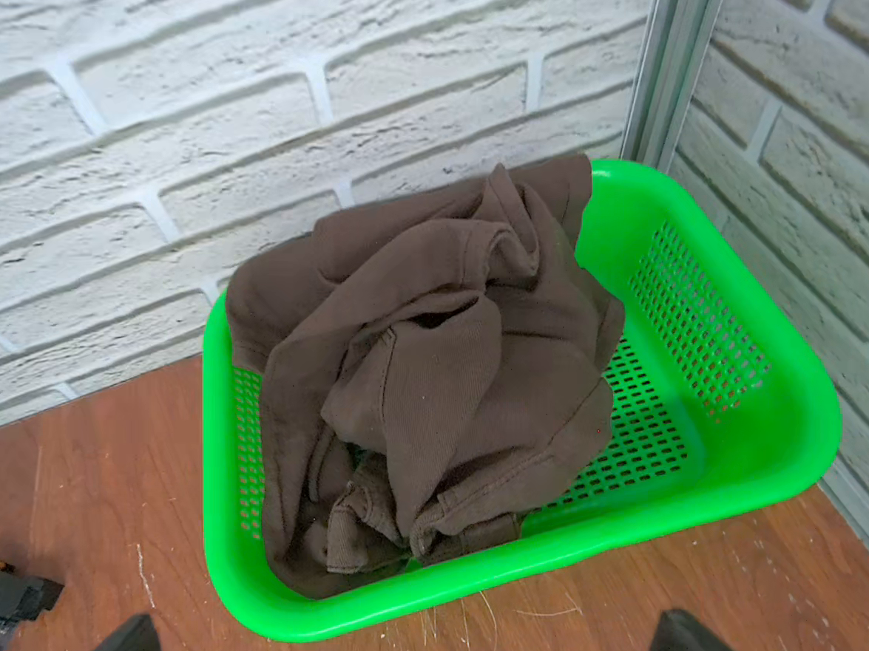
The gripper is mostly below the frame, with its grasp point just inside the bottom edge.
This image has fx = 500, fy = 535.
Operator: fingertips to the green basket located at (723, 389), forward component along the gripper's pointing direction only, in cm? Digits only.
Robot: 23.8
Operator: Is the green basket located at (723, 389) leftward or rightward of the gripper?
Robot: right
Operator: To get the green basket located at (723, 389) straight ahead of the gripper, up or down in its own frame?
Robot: down
